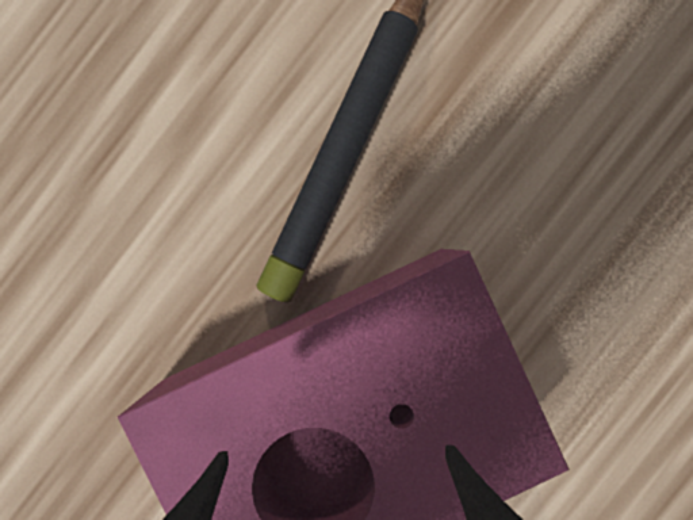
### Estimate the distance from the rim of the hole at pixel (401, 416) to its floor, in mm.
9

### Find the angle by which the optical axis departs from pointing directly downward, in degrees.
3

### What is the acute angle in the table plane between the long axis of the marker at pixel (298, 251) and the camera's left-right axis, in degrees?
65

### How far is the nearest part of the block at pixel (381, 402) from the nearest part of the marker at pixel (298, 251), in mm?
7

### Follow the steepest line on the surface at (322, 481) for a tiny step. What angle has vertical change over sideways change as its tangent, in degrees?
0

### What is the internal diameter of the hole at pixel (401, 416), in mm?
8

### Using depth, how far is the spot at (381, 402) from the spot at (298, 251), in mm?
63

